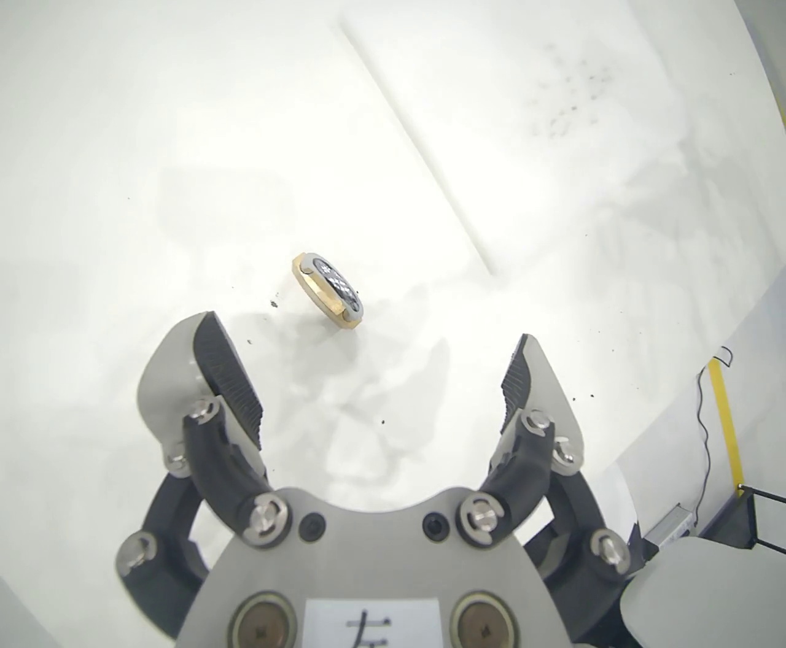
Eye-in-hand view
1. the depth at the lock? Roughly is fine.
The camera sees the lock at a depth of 15 cm.
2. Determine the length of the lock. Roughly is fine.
Physically, the lock is about 5 cm in length.
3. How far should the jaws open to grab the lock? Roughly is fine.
Side to side, the width of the lock is about 2 cm.
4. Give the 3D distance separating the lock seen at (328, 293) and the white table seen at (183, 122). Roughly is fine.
Between the lock and the white table, the distance is 13 cm.
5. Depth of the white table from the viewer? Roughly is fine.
Looking through the camera, the white table is about 15 cm away.
